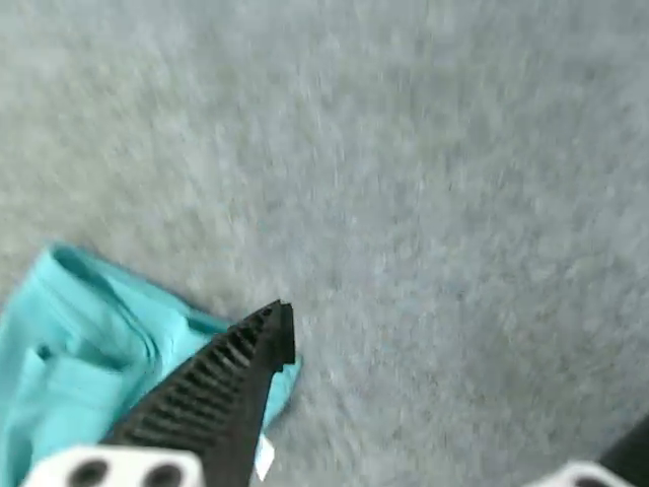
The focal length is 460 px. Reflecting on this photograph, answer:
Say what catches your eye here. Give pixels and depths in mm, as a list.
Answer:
- teal shirt [82,355]: 220 mm

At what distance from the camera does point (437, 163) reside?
8.38 inches

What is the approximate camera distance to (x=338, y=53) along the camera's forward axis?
21.2cm

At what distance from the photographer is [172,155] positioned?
0.727 feet

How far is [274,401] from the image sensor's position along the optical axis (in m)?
0.223

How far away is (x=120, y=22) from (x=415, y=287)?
0.612 ft

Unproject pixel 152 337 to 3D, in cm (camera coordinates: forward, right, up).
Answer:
(22.5, -8.1, -4.9)

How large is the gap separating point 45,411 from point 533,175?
255mm

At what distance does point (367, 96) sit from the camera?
0.213 metres

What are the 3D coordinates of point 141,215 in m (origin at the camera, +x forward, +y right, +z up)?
(0.225, -0.086, 0.011)

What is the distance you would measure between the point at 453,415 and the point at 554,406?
4.7 cm

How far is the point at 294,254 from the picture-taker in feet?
0.723

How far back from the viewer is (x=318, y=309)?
0.222 metres

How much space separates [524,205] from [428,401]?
103 millimetres

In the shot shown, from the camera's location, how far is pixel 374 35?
21.0cm
